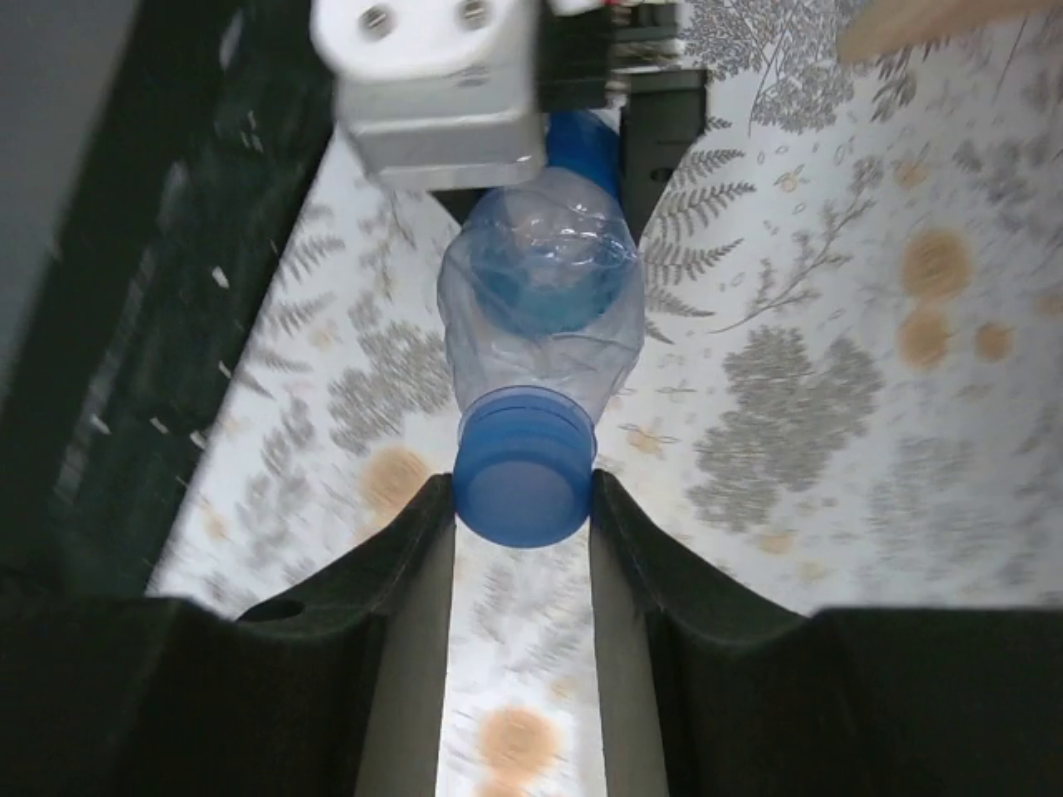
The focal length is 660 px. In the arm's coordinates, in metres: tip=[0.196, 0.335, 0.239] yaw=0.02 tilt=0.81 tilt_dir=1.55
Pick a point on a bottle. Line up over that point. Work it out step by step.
Bottle: at (540, 274)
Where the gripper would land: (526, 489)
Offset right in the image ≈ 0.006 m
Offset up in the image ≈ 0.054 m
Image right, in the arm's axes = (cos(yaw), sin(yaw)) = (cos(0.02), sin(0.02)) = (1.000, 0.020)
Image up, in the arm's axes = (-sin(yaw), cos(yaw)) = (-0.020, 1.000)
Move = offset right × image right + offset up × image up = 0.006 × (1.000, 0.020) + 0.054 × (-0.020, 1.000) = (0.005, 0.054) m
Goal = tip + move = (0.196, 0.335) + (0.005, 0.054) = (0.201, 0.389) m
Length of the move = √(0.005² + 0.054²) = 0.054 m
Already lined up (within 0.02 m)? 0.054 ≥ 0.02, so no
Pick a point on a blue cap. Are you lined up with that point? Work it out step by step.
Blue cap: at (525, 452)
Where the gripper would land: (526, 489)
Offset right in the image ≈ 0.000 m
Offset up in the image ≈ 0.010 m
Image right, in the arm's axes = (cos(yaw), sin(yaw)) = (cos(0.02), sin(0.02)) = (1.000, 0.020)
Image up, in the arm's axes = (-sin(yaw), cos(yaw)) = (-0.020, 1.000)
Move = offset right × image right + offset up × image up = 0.000 × (1.000, 0.020) + 0.010 × (-0.020, 1.000) = (0.000, 0.010) m
Goal = tip + move = (0.196, 0.335) + (0.000, 0.010) = (0.196, 0.345) m
Length of the move = √(0.000² + 0.010²) = 0.010 m
Lined up (within 0.02 m)? 0.010 < 0.02, so yes
